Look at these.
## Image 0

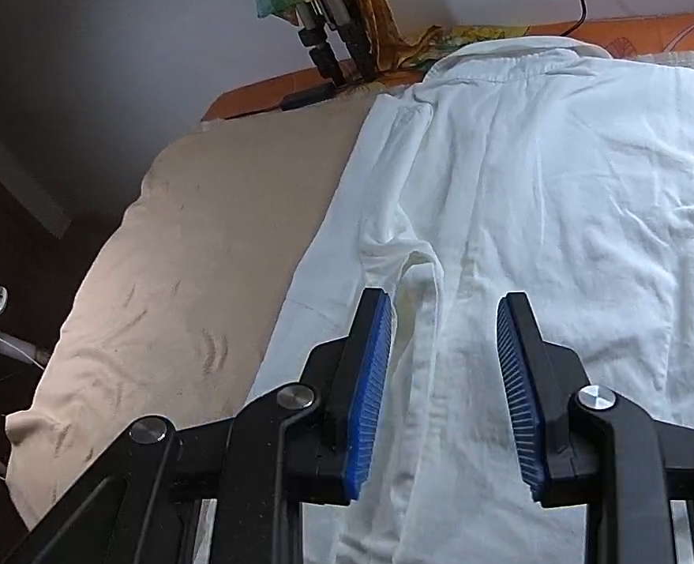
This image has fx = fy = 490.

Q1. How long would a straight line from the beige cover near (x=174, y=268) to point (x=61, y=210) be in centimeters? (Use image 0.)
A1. 146 centimetres

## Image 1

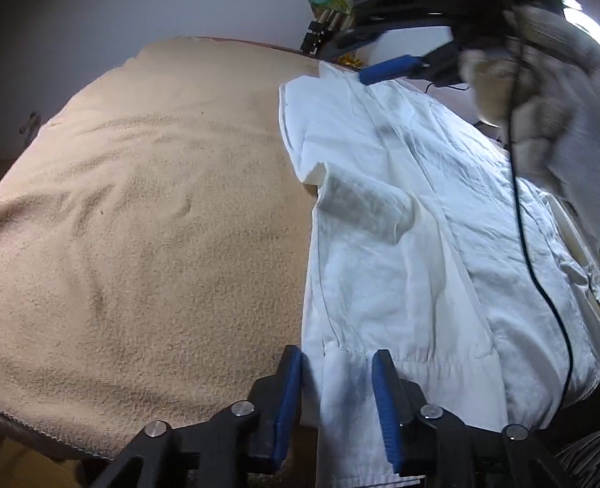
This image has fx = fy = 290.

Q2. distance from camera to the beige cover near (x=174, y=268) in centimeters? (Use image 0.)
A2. 47 centimetres

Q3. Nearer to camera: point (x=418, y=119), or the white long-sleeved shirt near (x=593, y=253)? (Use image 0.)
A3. the white long-sleeved shirt near (x=593, y=253)

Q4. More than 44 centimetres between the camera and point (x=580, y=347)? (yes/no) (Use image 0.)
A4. no

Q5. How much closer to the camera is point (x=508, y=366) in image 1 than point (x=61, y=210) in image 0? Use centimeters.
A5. 144 centimetres

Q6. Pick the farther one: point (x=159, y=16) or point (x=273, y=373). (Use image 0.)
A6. point (x=159, y=16)

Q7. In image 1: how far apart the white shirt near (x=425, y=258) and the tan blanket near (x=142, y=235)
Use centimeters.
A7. 17 centimetres

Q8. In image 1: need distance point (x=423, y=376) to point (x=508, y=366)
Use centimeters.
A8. 8 centimetres

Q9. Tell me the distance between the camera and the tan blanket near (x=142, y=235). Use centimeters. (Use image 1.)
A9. 14 centimetres

